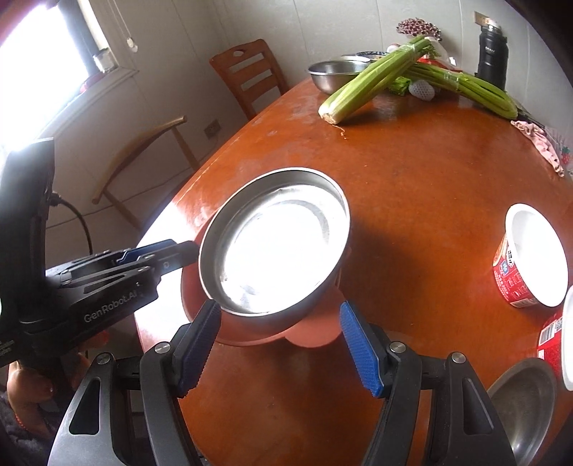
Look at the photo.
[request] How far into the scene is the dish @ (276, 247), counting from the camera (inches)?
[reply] 7 inches
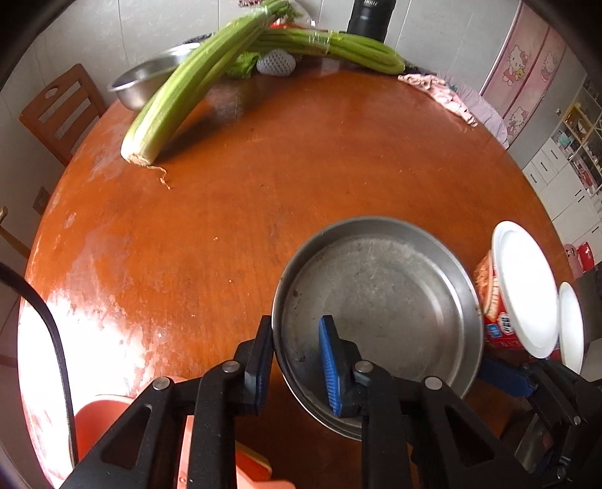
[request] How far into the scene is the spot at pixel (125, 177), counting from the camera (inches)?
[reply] 7 inches
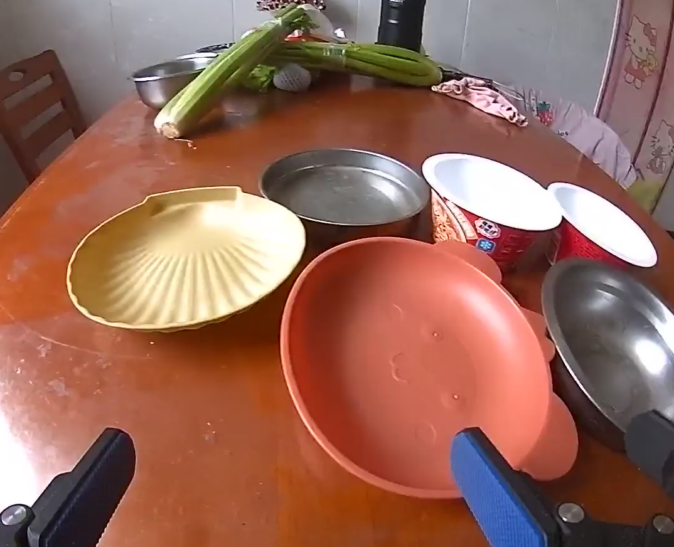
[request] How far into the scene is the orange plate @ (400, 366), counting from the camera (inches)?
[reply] 8 inches
